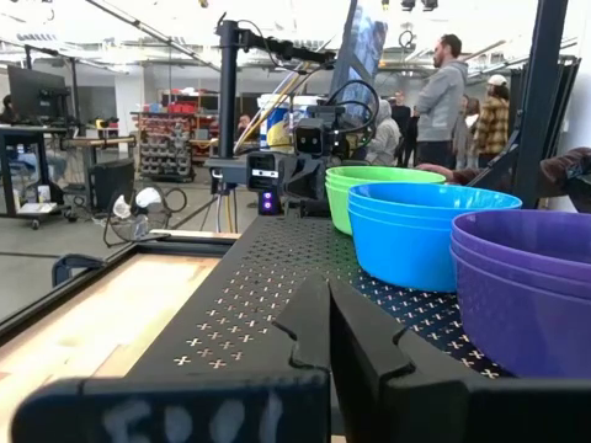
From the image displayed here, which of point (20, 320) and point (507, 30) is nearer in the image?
point (20, 320)

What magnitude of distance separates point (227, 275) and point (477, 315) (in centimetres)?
20.1

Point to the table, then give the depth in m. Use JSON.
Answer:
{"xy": [255, 295], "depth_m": 0.291}

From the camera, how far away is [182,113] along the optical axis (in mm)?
4578

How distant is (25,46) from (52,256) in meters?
3.182

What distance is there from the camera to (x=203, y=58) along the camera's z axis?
4.625 m

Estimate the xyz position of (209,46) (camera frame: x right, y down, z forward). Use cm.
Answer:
(-98.5, -201.1, 456.4)

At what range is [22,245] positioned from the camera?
279.1 centimetres

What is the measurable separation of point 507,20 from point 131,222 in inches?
171.24

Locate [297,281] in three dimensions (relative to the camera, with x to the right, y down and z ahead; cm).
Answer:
(0.1, 4.8, 31.8)

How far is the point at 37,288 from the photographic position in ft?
7.341

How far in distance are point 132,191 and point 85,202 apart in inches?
16.59

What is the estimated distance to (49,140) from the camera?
3687 millimetres

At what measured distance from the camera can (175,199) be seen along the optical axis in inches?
151.10

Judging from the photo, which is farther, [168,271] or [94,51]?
[94,51]

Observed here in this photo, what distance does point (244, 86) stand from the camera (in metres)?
4.414

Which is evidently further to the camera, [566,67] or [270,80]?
[270,80]

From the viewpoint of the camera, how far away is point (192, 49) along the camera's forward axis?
455.7cm
